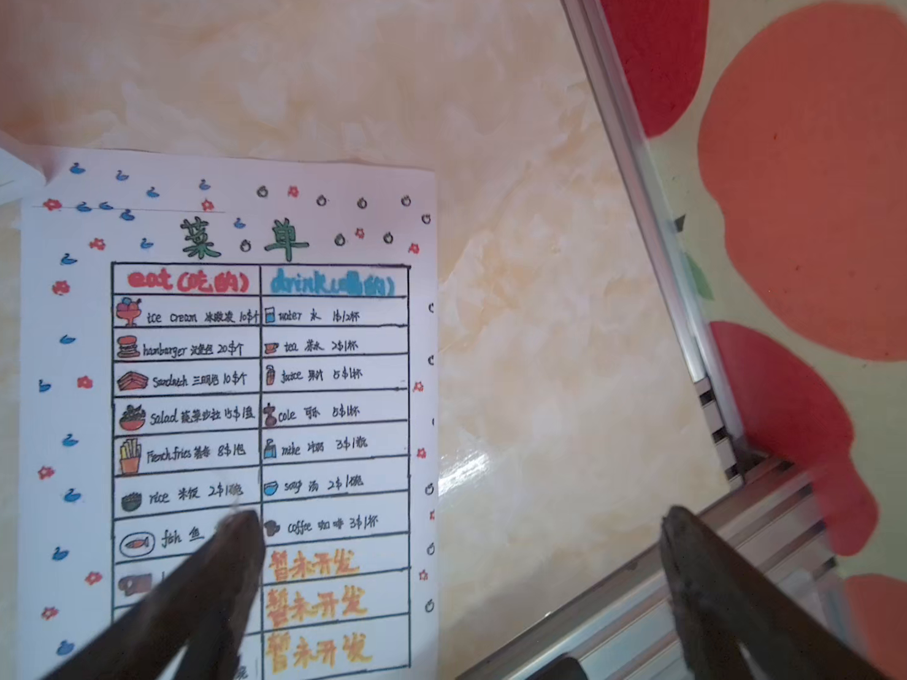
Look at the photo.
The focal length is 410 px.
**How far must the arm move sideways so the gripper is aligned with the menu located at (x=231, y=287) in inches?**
Roughly 5.0 inches left.

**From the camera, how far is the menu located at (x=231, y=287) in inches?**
That's 9.0 inches.

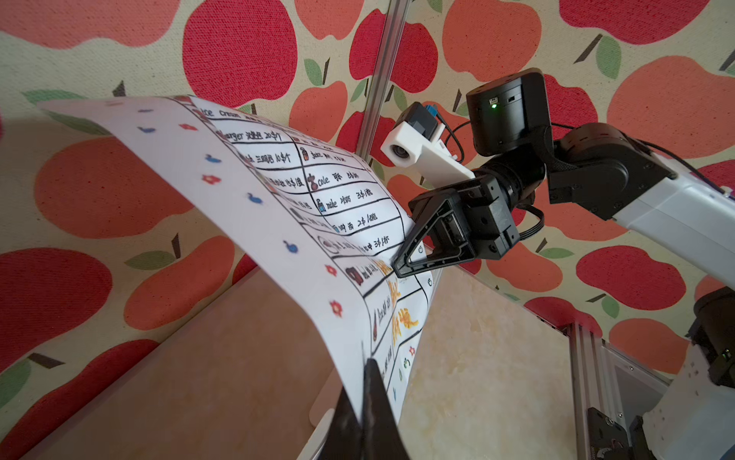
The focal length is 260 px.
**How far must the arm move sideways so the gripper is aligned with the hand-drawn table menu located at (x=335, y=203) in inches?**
Roughly 0.8 inches left.

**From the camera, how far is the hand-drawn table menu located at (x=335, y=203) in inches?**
That's 7.4 inches.

